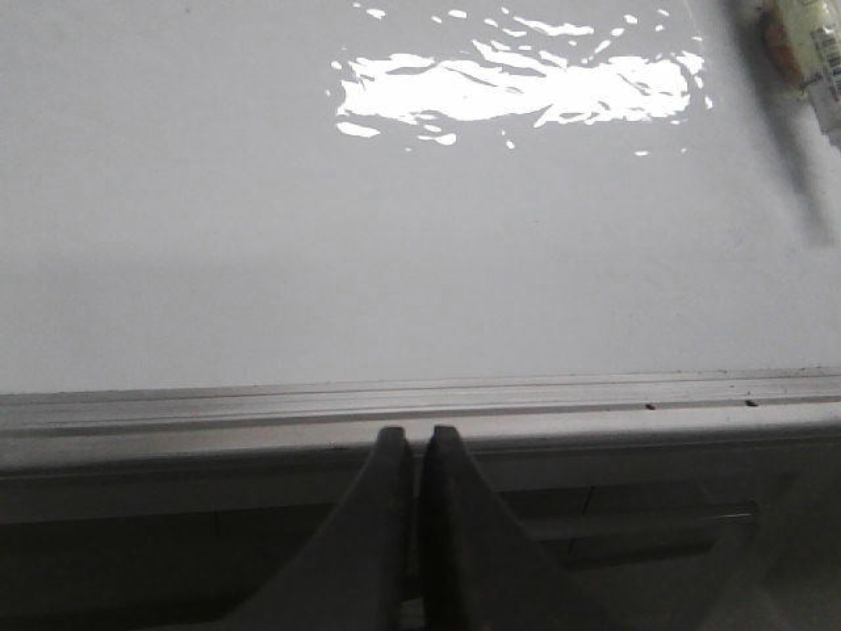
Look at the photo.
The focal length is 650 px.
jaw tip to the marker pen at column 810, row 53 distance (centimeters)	19.5
